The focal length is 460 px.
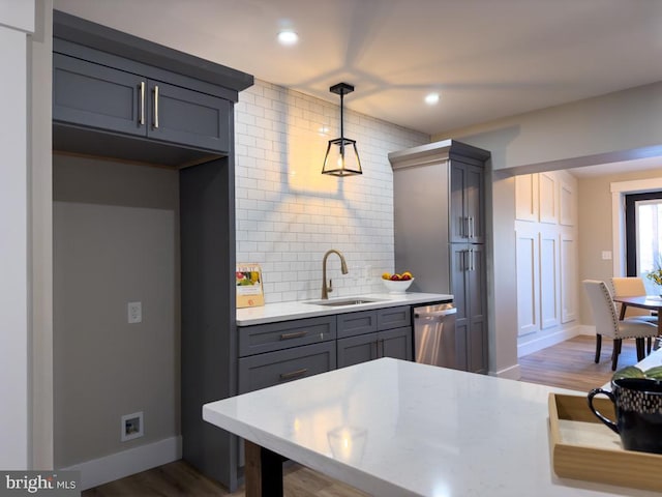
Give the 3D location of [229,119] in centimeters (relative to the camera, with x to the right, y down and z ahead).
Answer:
(-56, -71, 255)

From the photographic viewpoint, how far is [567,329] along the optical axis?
22.3 ft

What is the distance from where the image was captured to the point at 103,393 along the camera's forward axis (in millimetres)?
2613

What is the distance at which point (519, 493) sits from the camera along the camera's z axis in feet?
2.25

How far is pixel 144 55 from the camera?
2162 mm

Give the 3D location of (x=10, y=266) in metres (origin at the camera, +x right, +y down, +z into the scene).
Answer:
(-1.00, 0.06, 1.45)

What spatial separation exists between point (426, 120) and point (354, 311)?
2254 millimetres

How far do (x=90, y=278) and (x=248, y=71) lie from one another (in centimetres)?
172

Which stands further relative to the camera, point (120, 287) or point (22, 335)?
point (120, 287)

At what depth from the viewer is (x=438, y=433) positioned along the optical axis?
0.92 m

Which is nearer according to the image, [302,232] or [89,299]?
[89,299]

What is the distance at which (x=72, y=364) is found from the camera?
2.49 m

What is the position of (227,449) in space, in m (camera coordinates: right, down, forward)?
(-0.56, 1.09, 2.51)

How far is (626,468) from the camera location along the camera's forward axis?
685mm

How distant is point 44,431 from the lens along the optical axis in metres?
1.56

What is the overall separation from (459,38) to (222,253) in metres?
1.88

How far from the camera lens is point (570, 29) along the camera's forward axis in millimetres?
2668

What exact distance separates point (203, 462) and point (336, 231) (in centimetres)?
201

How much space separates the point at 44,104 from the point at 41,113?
0.04 metres

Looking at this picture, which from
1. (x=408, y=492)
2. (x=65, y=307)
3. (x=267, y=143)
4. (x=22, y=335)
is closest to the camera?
(x=408, y=492)

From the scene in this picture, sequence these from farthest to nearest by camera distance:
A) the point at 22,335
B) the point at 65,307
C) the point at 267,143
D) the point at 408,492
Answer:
the point at 267,143 → the point at 65,307 → the point at 22,335 → the point at 408,492

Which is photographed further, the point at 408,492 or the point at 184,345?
the point at 184,345

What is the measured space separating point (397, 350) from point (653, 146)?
8.21ft
